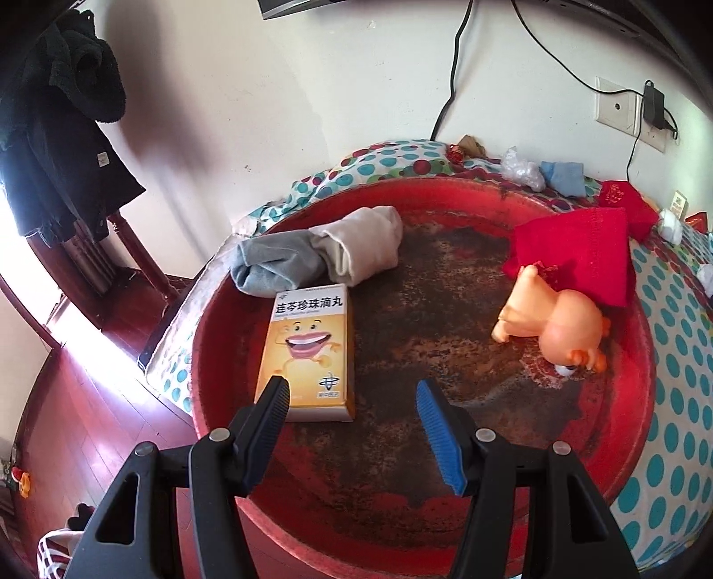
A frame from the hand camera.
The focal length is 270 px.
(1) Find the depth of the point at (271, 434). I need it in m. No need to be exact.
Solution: It's roughly 0.09 m from the lens.
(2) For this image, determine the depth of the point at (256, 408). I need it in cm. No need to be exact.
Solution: That's 9 cm.
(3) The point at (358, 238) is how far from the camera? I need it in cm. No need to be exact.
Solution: About 19 cm from the camera.
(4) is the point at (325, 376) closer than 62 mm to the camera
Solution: No
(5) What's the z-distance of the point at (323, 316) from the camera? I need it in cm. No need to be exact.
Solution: Maybe 17 cm.
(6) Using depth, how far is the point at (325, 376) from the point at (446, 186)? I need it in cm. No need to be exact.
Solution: Straight line: 23 cm.
